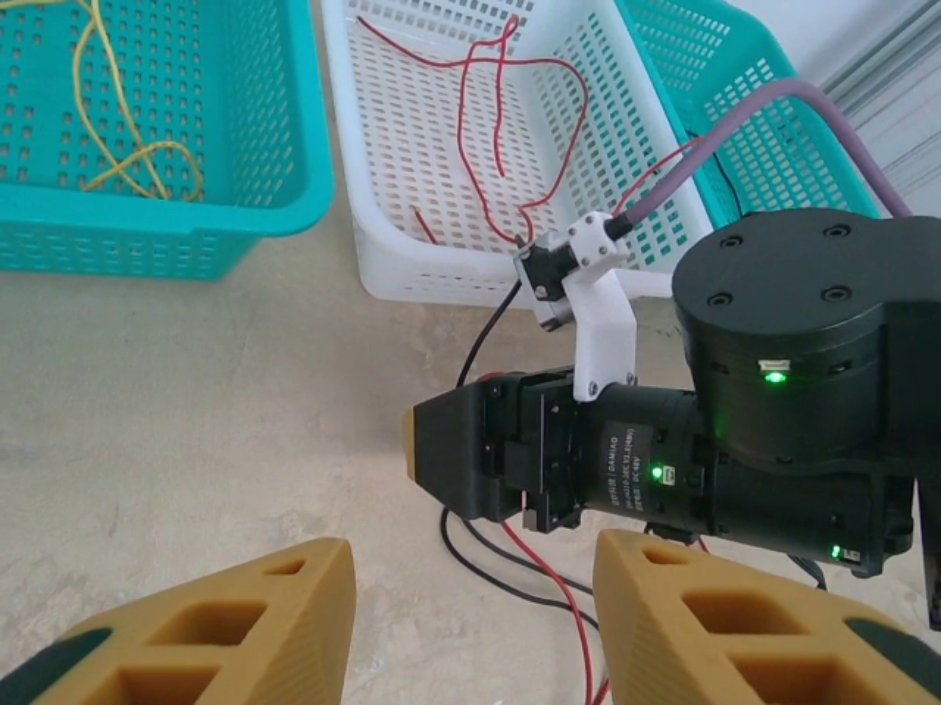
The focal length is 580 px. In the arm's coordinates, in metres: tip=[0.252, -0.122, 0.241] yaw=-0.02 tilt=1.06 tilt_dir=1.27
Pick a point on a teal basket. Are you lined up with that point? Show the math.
Teal basket: at (221, 72)
Where the gripper would land if lowered vertically: (256, 641)
Gap right in the image ≈ -0.094 m
Gap up in the image ≈ 0.353 m
Image right, in the arm's axes = (cos(yaw), sin(yaw)) = (cos(-0.02), sin(-0.02)) = (1.000, -0.020)
Image up, in the arm's axes = (-sin(yaw), cos(yaw)) = (0.020, 1.000)
Move = gap right * image right + gap up * image up = -0.094 * (1.000, -0.020) + 0.353 * (0.020, 1.000) = (-0.087, 0.355) m
Target = tip + move = (0.252, -0.122) + (-0.087, 0.355) = (0.165, 0.233) m
Distance to move = sqrt((-0.087)^2 + 0.355^2) = 0.366 m
Lined up (within 0.02 m)? 0.366 >= 0.02, so no
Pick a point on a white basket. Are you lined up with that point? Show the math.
White basket: at (397, 103)
Where the gripper would land if lowered vertically: (256, 641)
Gap right in the image ≈ 0.035 m
Gap up in the image ≈ 0.393 m
Image right, in the arm's axes = (cos(yaw), sin(yaw)) = (cos(-0.02), sin(-0.02)) = (1.000, -0.020)
Image up, in the arm's axes = (-sin(yaw), cos(yaw)) = (0.020, 1.000)
Move = gap right * image right + gap up * image up = 0.035 * (1.000, -0.020) + 0.393 * (0.020, 1.000) = (0.043, 0.392) m
Target = tip + move = (0.252, -0.122) + (0.043, 0.392) = (0.295, 0.270) m
Distance to move = sqrt(0.043^2 + 0.392^2) = 0.394 m
Lined up (within 0.02 m)? 0.394 >= 0.02, so no
